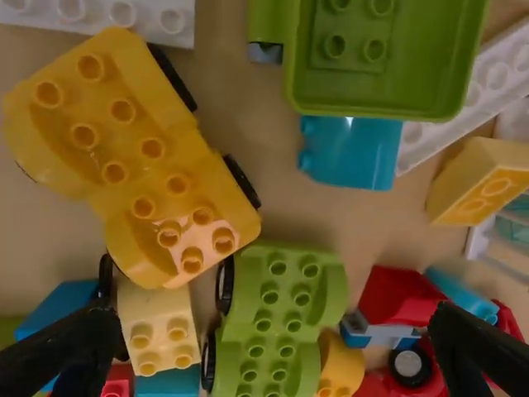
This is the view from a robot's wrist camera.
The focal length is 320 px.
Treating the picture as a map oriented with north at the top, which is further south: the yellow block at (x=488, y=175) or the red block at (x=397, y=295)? the red block
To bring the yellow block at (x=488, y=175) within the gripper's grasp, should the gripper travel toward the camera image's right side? yes
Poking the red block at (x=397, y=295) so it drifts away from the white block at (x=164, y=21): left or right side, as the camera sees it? left
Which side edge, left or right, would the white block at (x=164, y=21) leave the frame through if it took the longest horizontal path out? right
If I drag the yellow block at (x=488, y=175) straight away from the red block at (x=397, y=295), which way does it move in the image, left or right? right
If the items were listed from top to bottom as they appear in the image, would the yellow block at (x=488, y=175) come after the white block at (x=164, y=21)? yes
